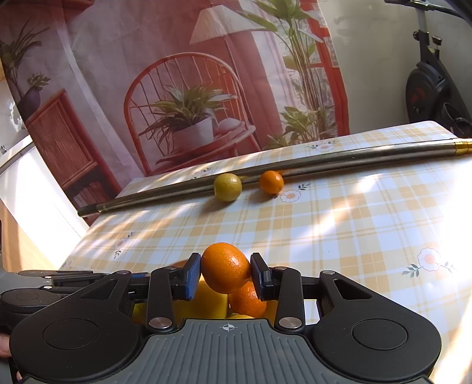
If a radar at the camera scanned the scene, which of the orange at x=225, y=267 or the big yellow fruit at x=227, y=184 would give the longer echo delay?
A) the orange
B) the big yellow fruit

B)

Which of the orange at x=225, y=267 or the big yellow fruit at x=227, y=184 leaves more empty space between itself and the top of the image?
A) the big yellow fruit
B) the orange

B)

